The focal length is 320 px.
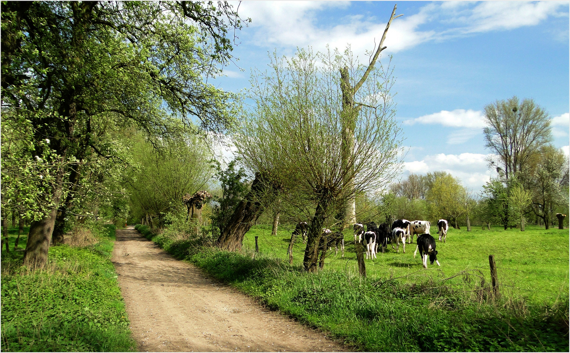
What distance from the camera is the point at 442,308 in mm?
5738

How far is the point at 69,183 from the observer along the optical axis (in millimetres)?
9703

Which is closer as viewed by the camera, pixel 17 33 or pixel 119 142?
pixel 17 33

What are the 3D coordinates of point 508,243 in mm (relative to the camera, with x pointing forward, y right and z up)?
(19719, 13724, -4143)

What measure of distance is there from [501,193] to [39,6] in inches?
1654

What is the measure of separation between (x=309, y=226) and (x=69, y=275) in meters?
6.69

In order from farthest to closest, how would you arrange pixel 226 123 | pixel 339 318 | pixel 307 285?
pixel 226 123 → pixel 307 285 → pixel 339 318

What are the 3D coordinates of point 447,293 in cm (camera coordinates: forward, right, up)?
(619, 312, -226)

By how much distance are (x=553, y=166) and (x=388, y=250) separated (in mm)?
28133

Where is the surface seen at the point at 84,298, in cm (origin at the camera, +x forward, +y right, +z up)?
(689, -429, -263)

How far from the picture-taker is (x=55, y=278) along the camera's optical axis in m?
8.16

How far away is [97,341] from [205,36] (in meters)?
6.63

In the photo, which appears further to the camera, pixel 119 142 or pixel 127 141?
pixel 127 141

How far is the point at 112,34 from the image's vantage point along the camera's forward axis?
9.95m

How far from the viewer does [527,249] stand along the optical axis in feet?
57.9

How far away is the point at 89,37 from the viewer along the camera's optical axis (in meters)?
9.34

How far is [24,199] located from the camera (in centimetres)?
626

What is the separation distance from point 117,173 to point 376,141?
1038 centimetres

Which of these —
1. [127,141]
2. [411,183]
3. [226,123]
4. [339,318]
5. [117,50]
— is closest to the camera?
[339,318]

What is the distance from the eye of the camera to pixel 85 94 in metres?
9.62

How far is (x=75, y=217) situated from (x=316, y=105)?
1312 centimetres

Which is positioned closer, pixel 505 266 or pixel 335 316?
pixel 335 316

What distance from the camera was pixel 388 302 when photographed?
6254 mm
